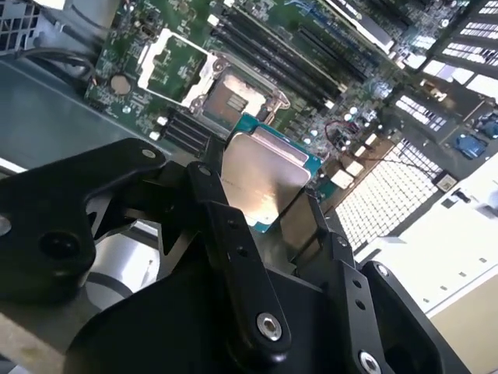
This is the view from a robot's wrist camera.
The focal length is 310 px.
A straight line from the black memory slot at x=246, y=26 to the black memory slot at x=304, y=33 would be 5.8 centimeters long.
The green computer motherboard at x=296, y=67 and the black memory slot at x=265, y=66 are 3.3 centimeters apart.
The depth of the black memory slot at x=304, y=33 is 30.3 centimeters.
